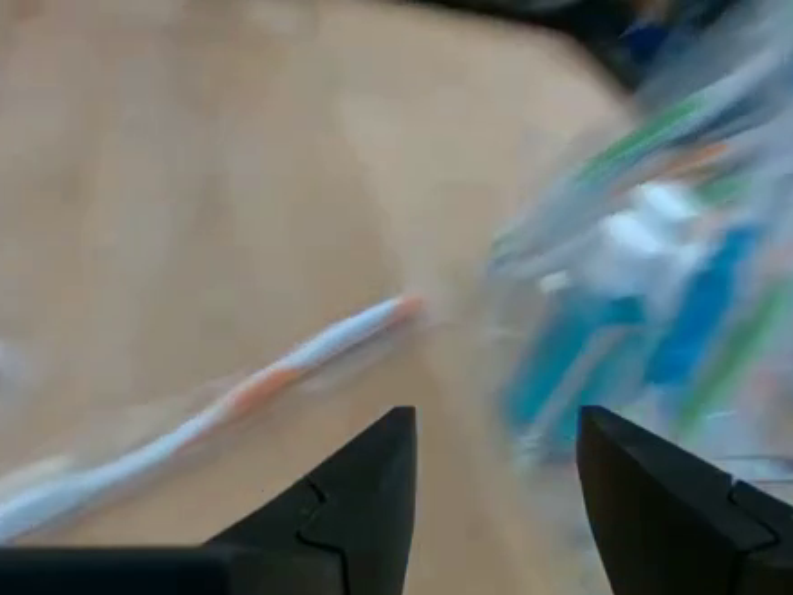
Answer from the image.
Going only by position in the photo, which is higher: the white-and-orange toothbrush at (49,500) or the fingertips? the fingertips
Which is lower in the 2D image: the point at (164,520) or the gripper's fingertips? the point at (164,520)
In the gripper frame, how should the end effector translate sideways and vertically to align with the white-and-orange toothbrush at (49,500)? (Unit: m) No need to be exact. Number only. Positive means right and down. -0.12, 0.05
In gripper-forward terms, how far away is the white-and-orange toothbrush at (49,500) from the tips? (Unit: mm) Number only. 42
